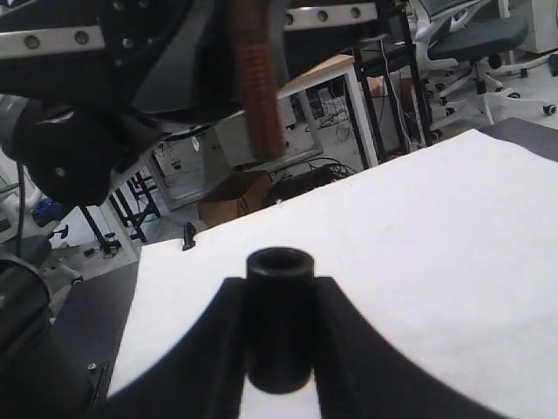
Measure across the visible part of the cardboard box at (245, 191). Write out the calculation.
Actual size ≈ 41.5 cm
Edge pixels: (198, 209), (271, 182)
Size in the image = √((271 - 198)² + (209 - 182)²) = 78 px
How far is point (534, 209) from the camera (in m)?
0.49
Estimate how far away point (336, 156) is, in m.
2.78
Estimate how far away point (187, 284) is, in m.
0.59
